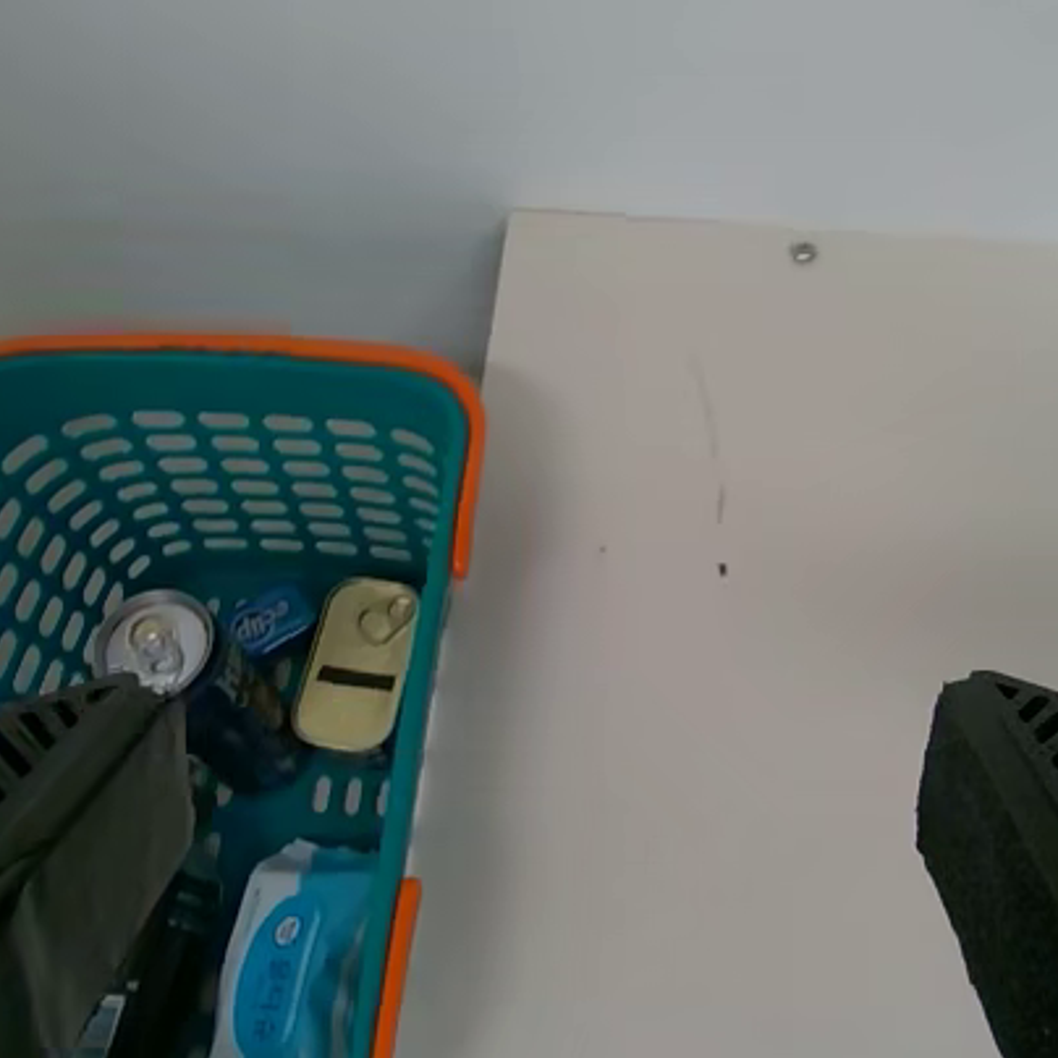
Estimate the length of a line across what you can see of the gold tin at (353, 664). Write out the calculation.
Physical span ≈ 9.9 cm
Edge pixels: (338, 749), (370, 579)
Span in pixels = √((370 - 338)² + (749 - 579)²) = 173 px
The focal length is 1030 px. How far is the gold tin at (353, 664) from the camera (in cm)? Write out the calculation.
Distance from the camera = focal length × physical span / span in pixels = 1030 × 9.9 / 173 = 58.9 cm
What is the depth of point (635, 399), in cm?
53.0
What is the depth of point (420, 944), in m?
0.415
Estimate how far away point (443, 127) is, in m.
0.531
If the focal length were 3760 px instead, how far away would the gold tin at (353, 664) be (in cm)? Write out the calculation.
Distance from the camera = focal length × physical span / span in pixels = 3760 × 9.9 / 173 = 215.2 cm
